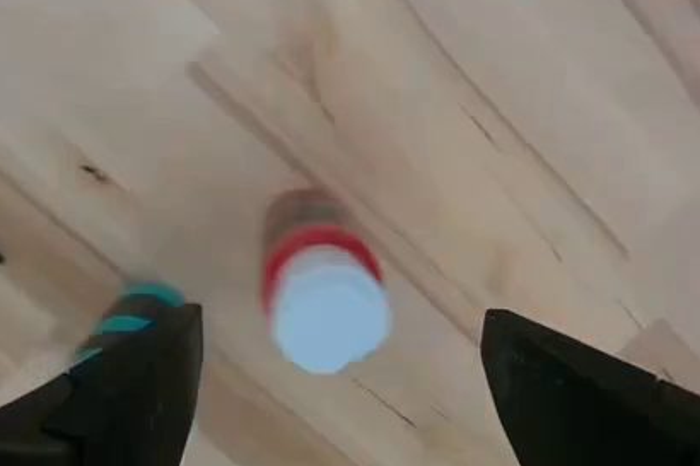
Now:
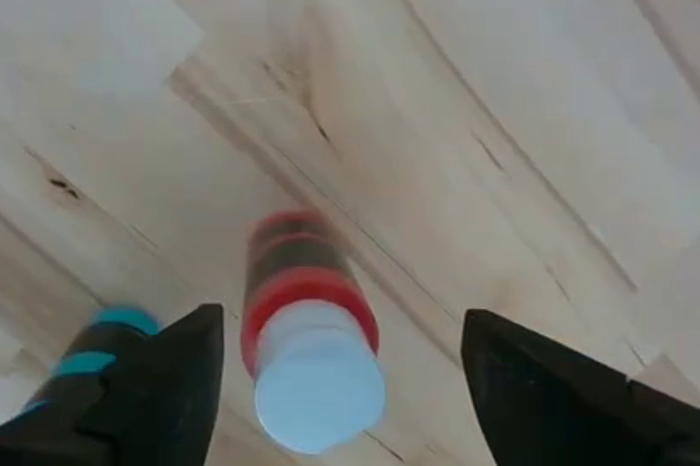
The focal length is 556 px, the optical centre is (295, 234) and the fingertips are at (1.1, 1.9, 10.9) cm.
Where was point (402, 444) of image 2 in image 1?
[409, 406]
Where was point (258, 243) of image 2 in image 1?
[271, 218]
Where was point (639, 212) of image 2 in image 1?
[626, 180]
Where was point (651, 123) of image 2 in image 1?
[632, 97]
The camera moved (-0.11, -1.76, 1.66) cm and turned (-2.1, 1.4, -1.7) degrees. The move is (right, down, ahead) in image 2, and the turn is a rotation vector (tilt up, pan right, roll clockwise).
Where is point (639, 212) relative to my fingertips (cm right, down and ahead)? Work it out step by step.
Match in image 1: (626, 180)
Lens distortion: small
Without the rotation = (626, 180) rotated by (2.1, -1.4, 1.7) degrees = (611, 170)
Disparity in y = 170 − 212 = -42 px
Pixels from centre = 170 − 234 = -64 px
Depth = (focal length × move down − pixels from centre × move ahead) / disparity = (556 × (-1.76) − (-64) × 1.66) / (-42) = (-978.56 − (-106.24)) / (-42) = -872.32 / (-42) = 20.8 cm
Right of the camera = (x − centre x) × depth / focal length = (639 − 295) × 20.8 / 556 = 12.9 cm
Down from the camera = (y − centre y) × depth / focal length = (212 − 234) × 20.8 / 556 = -0.8 cm
From the fingertips = (right, down, depth) − fingertips = (12.9, -0.8, 20.8) − (1.1, 1.9, 10.9) = (11.8, -2.7, 9.9) cm
Would the fingertips close on that exact spot? no
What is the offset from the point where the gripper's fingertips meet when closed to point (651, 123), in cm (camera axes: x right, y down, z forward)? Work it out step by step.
Match in image 1: (632, 97)
Lens distortion: small
Without the rotation = (632, 97) rotated by (2.1, -1.4, 1.7) degrees = (621, 87)
Disparity in y = 87 − 123 = -36 px
Pixels from centre = 87 − 234 = -147 px
Depth = (focal length × move down − pixels from centre × move ahead) / disparity = (556 × (-1.76) − (-147) × 1.66) / (-36) = (-978.56 − (-244.02)) / (-36) = -734.54 / (-36) = 20.4 cm
Right of the camera = (x − centre x) × depth / focal length = (651 − 295) × 20.4 / 556 = 13.1 cm
Down from the camera = (y − centre y) × depth / focal length = (123 − 234) × 20.4 / 556 = -4.1 cm
From the fingertips = (right, down, depth) − fingertips = (13.1, -4.1, 20.4) − (1.1, 1.9, 10.9) = (12.0, -6.0, 9.5) cm
Would the fingertips close on that exact spot? no
